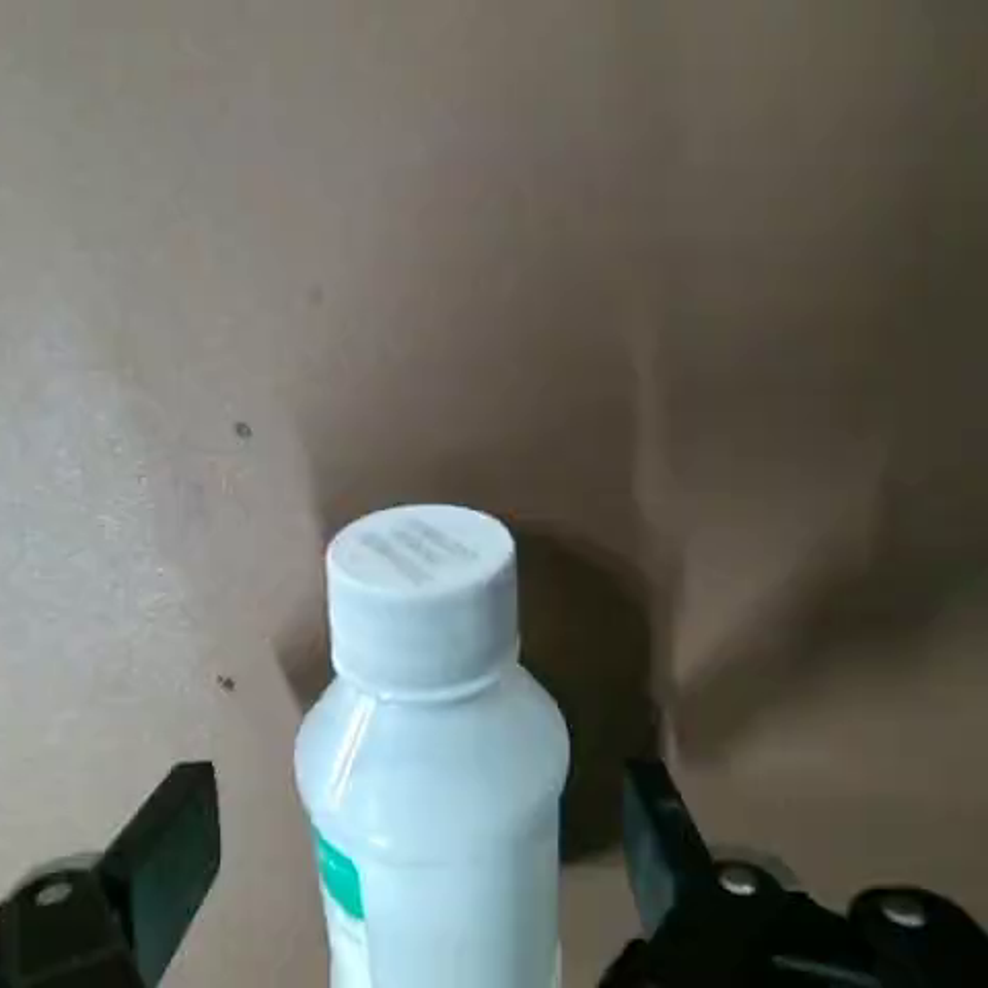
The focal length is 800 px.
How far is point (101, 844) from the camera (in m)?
0.187
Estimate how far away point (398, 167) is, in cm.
11.7
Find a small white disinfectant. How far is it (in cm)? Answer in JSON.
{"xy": [429, 702], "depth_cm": 11.5}
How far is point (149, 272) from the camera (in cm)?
12.8
